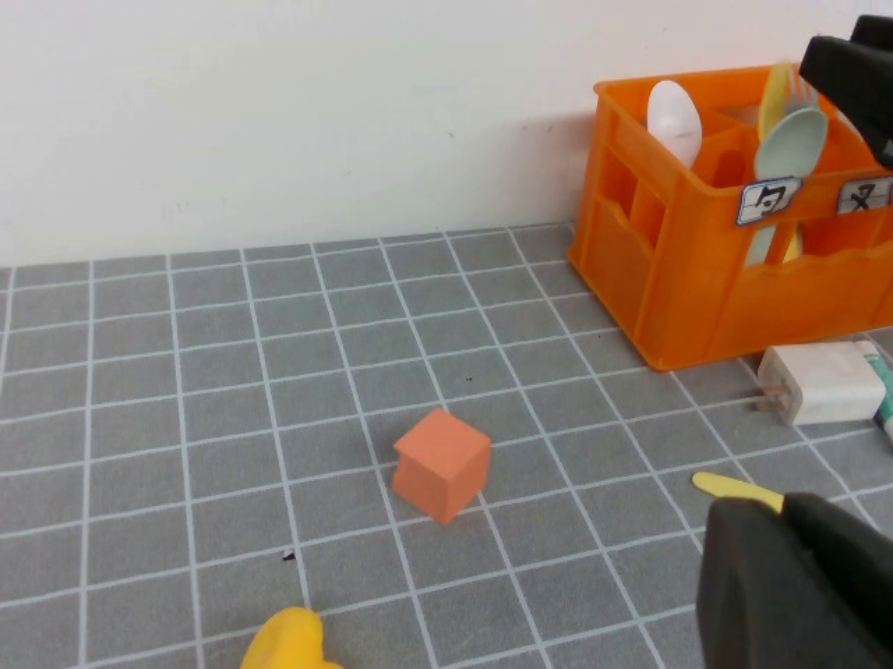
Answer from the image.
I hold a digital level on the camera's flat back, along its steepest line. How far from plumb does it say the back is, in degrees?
39°.
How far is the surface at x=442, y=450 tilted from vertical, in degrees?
90°.
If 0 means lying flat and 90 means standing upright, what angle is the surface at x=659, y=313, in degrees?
87°.
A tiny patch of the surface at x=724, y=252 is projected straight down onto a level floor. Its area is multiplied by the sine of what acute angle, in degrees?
6°.
